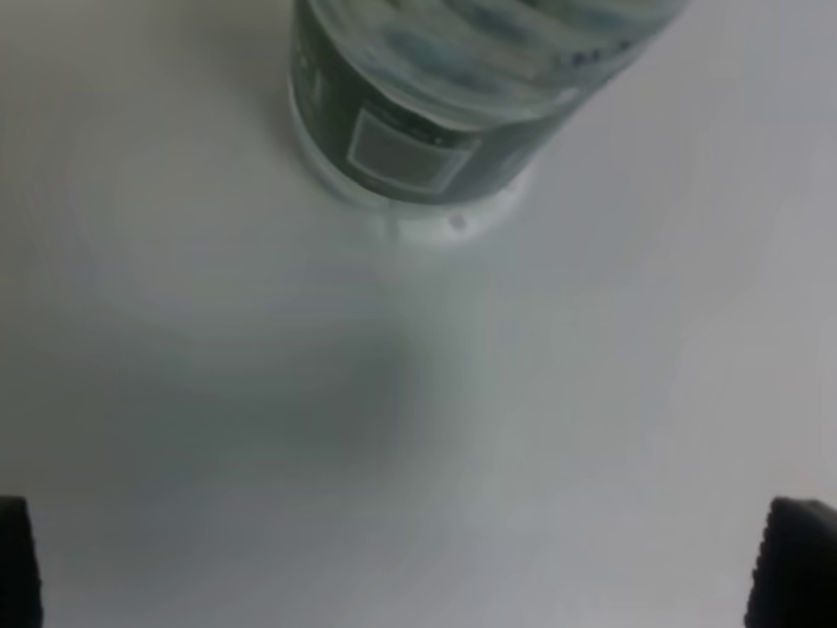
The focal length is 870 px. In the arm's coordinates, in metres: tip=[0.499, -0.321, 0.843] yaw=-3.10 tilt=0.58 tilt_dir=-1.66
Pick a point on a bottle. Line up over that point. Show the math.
Bottle: at (426, 101)
Where the gripper would land: (346, 538)
Error right in the picture ≈ 0.005 m
Error up in the picture ≈ 0.068 m
Picture right, in the arm's axes = (cos(yaw), sin(yaw)) = (cos(-3.10), sin(-3.10)) = (-0.999, -0.042)
Picture up, in the arm's axes = (-sin(yaw), cos(yaw)) = (0.042, -0.999)
Move = error right × picture right + error up × picture up = 0.005 × (-0.999, -0.042) + 0.068 × (0.042, -0.999) = (-0.002, -0.068) m
New position = tip + move = (0.499, -0.321) + (-0.002, -0.068) = (0.497, -0.389) m
Length of the move = √((-0.002)² + (-0.068)²) = 0.068 m
Lined up already (within 0.02 m)? 0.068 ≥ 0.02, so no
